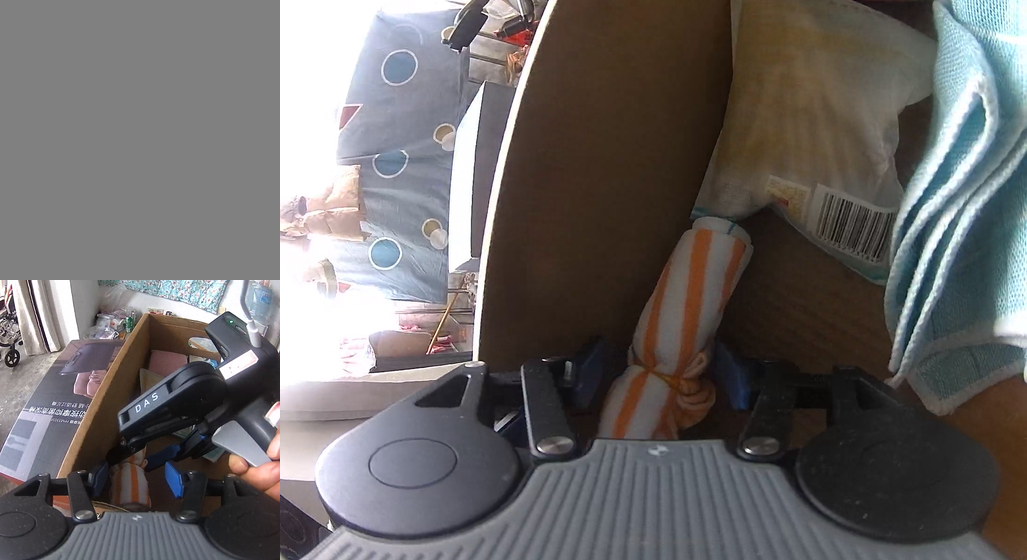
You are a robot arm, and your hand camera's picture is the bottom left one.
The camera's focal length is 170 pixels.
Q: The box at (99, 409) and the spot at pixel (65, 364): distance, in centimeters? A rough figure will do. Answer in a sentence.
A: The segment joining the box at (99, 409) and the spot at pixel (65, 364) has a length of 41 centimetres.
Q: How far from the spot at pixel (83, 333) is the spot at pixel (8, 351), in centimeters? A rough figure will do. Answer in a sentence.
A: A string stretched from the spot at pixel (8, 351) to the spot at pixel (83, 333) would measure 70 centimetres.
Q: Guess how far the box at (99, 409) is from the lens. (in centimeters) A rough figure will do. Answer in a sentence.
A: In camera coordinates, the box at (99, 409) has a depth of 17 centimetres.
